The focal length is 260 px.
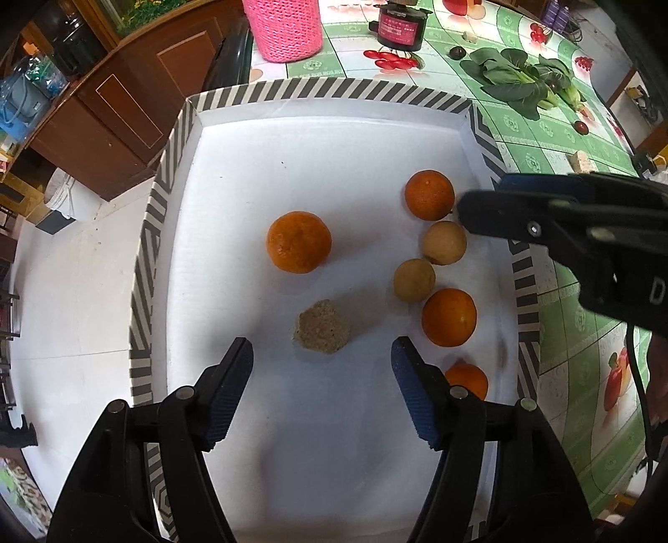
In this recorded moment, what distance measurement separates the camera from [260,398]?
0.13 m

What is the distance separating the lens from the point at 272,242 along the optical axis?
0.407 feet

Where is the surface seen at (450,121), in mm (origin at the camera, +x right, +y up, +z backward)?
(106, 125, -165)

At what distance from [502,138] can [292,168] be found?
20.0cm

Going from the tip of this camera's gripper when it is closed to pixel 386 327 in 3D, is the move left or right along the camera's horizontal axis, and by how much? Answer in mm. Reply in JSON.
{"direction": "right", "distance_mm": 37}

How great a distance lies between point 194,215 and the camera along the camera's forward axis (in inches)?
6.10

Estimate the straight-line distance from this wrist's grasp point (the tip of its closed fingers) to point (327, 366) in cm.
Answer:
1.7

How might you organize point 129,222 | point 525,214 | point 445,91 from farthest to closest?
point 129,222, point 445,91, point 525,214

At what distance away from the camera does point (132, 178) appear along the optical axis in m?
1.04

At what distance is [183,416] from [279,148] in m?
0.17

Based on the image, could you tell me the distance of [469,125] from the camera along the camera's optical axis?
0.507 ft

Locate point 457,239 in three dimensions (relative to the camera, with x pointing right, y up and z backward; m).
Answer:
(0.076, 0.020, -0.130)

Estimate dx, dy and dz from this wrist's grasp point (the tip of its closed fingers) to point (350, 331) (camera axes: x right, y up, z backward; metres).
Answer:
(0.016, 0.003, -0.010)

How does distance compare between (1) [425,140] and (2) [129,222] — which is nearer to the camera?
(1) [425,140]

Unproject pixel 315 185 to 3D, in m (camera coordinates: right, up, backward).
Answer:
(-0.004, 0.058, -0.160)

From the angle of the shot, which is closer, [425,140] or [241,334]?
[241,334]

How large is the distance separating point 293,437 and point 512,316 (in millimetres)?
152

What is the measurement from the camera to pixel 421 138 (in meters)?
0.17

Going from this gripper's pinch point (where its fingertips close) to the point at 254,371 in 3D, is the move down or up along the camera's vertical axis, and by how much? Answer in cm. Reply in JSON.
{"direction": "down", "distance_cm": 2.1}

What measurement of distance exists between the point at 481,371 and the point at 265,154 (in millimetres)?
197

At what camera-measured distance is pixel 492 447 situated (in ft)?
0.39

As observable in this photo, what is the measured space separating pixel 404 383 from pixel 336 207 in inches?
4.28

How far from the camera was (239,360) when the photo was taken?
0.10 m

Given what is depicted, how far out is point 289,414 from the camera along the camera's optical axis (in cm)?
13.0

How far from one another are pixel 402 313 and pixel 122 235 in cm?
140.2

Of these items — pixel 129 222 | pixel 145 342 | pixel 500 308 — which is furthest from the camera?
pixel 129 222

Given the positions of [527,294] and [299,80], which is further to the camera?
[299,80]
